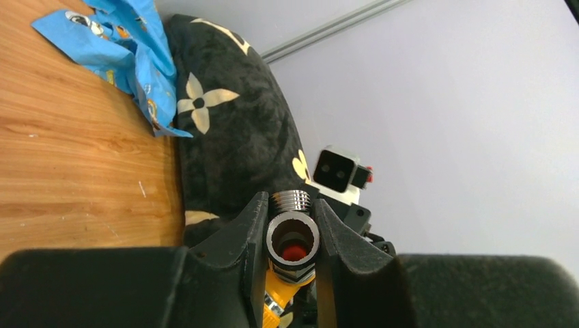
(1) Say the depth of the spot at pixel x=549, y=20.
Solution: Somewhere near 728 mm.
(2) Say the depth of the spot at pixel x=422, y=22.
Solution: Somewhere near 818 mm.
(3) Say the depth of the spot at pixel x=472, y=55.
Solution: Somewhere near 770 mm.
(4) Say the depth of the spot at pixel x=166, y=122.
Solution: Somewhere near 530 mm.
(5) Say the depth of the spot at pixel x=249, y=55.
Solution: Somewhere near 639 mm.
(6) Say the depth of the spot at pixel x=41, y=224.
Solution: Somewhere near 302 mm.
